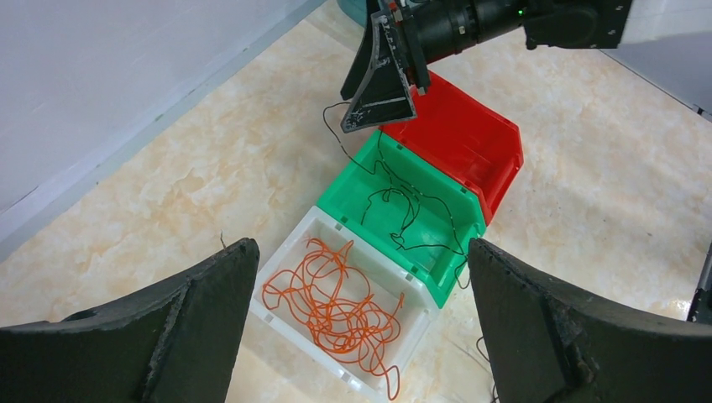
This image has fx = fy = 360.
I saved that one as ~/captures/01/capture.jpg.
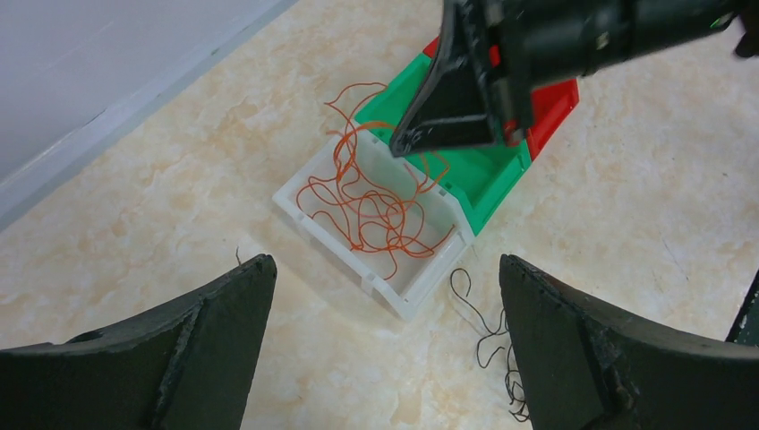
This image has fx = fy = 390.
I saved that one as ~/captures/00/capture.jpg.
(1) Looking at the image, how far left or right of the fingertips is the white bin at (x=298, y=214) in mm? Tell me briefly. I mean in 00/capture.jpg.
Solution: 85 mm to the left, roughly.
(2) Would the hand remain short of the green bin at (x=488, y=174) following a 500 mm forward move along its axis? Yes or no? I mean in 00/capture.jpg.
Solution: No
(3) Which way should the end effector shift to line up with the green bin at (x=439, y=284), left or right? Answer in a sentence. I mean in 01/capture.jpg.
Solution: I'd say right.
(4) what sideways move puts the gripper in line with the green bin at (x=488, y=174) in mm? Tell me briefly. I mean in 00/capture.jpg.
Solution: Approximately 128 mm to the right.
